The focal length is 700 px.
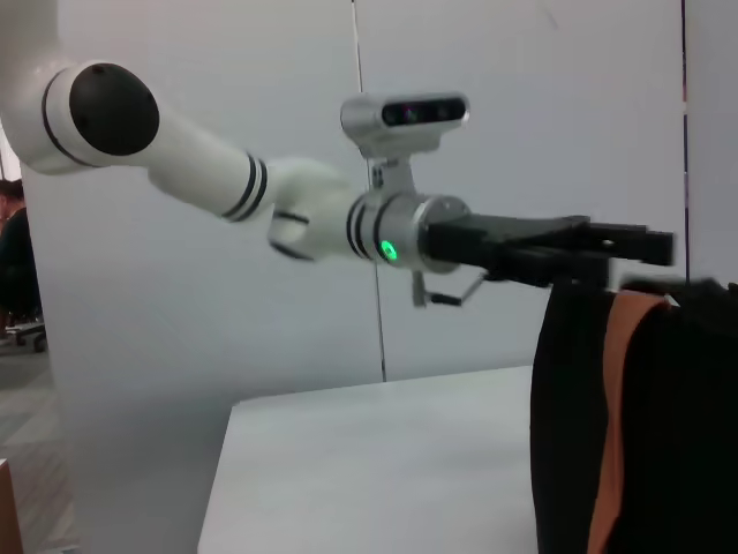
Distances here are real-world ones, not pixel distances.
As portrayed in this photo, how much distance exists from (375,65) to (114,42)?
0.942ft

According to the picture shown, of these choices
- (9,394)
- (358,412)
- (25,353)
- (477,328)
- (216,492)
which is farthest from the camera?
(25,353)

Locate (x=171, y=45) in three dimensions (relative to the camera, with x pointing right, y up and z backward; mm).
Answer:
(-227, 257, -777)

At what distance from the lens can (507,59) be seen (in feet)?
2.730

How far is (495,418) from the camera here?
0.732 meters

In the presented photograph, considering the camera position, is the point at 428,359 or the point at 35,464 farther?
the point at 35,464

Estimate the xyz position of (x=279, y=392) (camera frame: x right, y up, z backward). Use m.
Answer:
(-0.122, -0.143, -0.872)

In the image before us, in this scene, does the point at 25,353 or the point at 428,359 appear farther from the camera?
the point at 25,353

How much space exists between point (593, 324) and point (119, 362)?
0.679 metres

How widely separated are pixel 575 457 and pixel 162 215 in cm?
63.3

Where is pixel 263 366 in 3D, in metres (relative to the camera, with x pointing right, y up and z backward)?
(-0.141, -0.109, -0.863)

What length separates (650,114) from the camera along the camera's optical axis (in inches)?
34.19

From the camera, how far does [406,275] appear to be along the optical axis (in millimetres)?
865

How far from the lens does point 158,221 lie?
2.680 ft

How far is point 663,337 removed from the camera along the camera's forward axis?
275 millimetres

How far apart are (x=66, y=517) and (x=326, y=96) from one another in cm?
172.0

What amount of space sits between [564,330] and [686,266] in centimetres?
68.1

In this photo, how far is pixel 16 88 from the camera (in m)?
0.456

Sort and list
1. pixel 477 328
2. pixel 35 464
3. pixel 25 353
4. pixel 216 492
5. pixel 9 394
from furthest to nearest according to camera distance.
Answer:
pixel 25 353 → pixel 9 394 → pixel 35 464 → pixel 477 328 → pixel 216 492

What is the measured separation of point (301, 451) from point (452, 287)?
0.303m

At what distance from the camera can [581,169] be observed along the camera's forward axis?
87.0 cm

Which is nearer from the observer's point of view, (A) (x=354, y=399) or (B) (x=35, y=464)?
(A) (x=354, y=399)

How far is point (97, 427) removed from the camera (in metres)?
0.848
